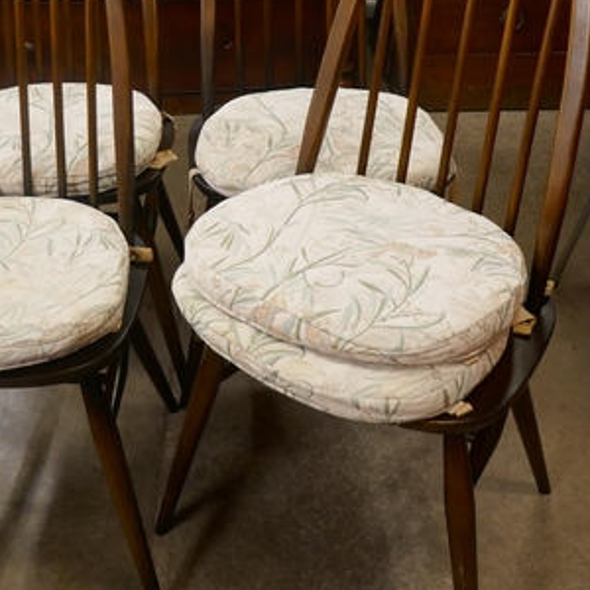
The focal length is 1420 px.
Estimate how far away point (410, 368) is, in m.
1.467
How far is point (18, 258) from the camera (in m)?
1.631
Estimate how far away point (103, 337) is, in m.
1.588
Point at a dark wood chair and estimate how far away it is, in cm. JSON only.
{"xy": [408, 246], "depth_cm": 156.8}
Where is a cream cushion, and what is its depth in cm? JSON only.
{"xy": [356, 268], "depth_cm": 153.4}
